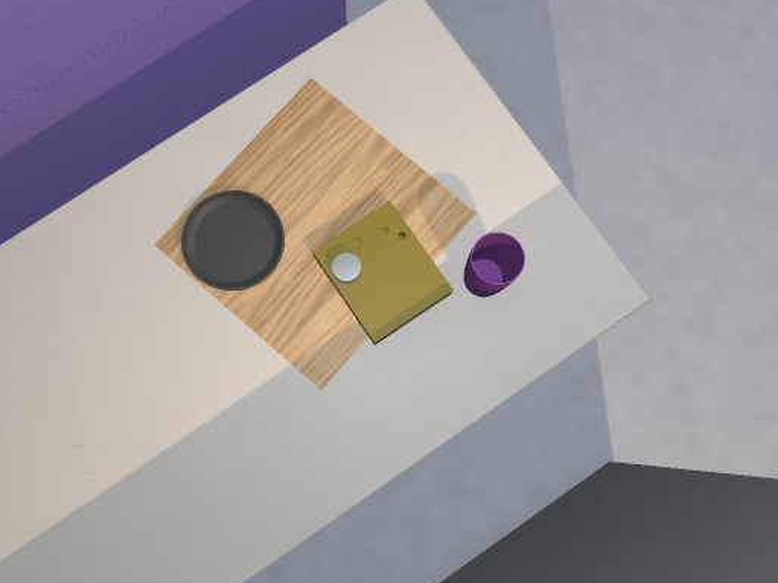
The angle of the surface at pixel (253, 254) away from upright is 90°.
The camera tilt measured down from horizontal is 78°.
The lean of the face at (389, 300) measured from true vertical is 90°.
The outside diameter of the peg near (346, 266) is 1.4 inches.
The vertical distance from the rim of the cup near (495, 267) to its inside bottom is 3.8 inches.
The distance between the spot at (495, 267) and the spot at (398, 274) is 5.1 inches.
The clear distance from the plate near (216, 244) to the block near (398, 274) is 1.5 inches.
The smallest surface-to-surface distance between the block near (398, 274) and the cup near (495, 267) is 0.7 inches.
